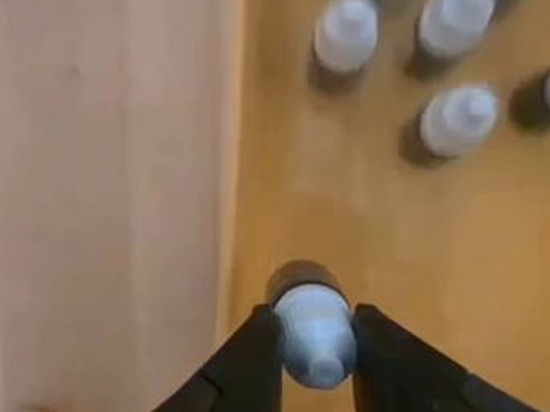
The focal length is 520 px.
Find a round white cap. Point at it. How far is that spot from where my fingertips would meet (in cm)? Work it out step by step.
Where the fingertips would meet: pixel (306, 333), depth ≈ 10.9 cm
Round white cap: pixel (347, 24), depth ≈ 13.7 cm
Ahead = object depth - fingertip depth = 13.7 - 10.9 = 2.8 cm
Right of the fingertips ≈ 1.4 cm
Down from the fingertips ≈ -7.6 cm
Total distance = sqrt(ahead^2 + right^2 + down^2) = sqrt(2.8^2 + 1.4^2 + (-7.6)^2) = 8.2 cm
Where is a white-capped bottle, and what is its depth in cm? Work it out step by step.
Location: (461, 113)
Opposite edges: (422, 138), (497, 101)
Size in pixels = sqrt((497 - 422)^2 + (138 - 101)^2) = 84 px
Real size ≈ 2.3 cm
Distance = focal length * real size / size in pixels = 520 * 2.3 / 84 = 14.2 cm
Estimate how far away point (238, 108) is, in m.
0.179
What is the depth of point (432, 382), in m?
0.070
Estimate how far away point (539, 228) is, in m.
0.172
